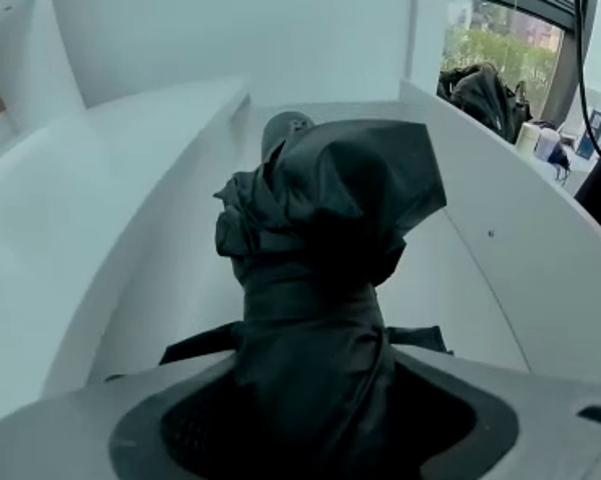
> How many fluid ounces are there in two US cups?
Two US cups hold 16 US fluid ounces.
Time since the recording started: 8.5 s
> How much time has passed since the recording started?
8.5 seconds
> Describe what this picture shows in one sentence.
A wrist or gripper camera looks over a bulky shape wrapped in black fabric, with white surfaces around it and a window at the upper right.
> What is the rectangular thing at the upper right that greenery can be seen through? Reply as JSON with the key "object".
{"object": "window"}
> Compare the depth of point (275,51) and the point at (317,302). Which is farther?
Between the point at (317,302) and point (275,51), the one that lies farther from the camera is point (275,51).
